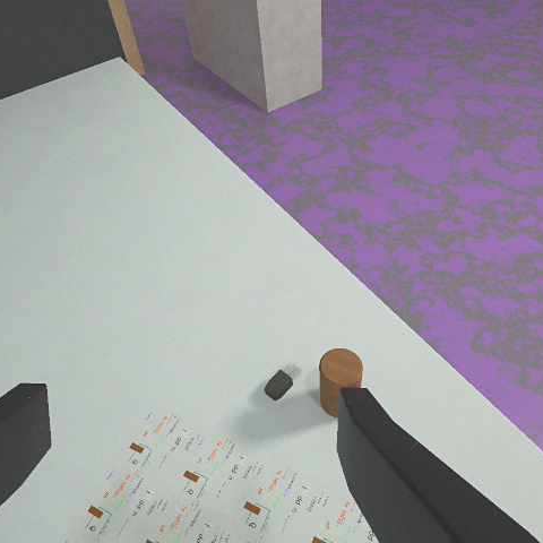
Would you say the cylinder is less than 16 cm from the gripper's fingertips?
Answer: no
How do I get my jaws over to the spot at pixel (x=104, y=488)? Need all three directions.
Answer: left 9.8 cm, down 17.1 cm, forward 20.7 cm
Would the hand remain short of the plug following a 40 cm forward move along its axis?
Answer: no
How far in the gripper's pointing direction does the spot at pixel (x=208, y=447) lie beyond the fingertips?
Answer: about 22.4 cm
